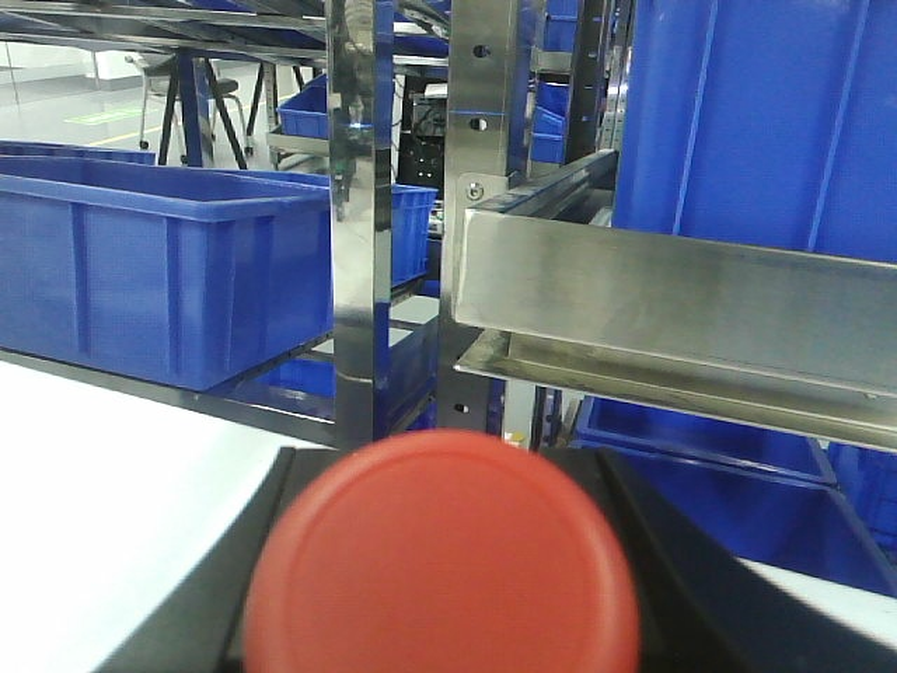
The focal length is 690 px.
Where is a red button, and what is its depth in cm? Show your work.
Location: (443, 550)
Endpoints: (264, 551), (621, 551)
Size in the image = 621 - 264 = 357 px
Real size ≈ 4.0 cm
Distance from the camera = focal length · real size / size in the image = 690 · 4.0 / 357 = 7.7 cm
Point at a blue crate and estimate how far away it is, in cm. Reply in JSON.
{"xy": [178, 276], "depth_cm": 60.0}
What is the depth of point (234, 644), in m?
0.07
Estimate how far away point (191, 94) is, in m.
1.27
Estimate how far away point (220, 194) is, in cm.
92.7
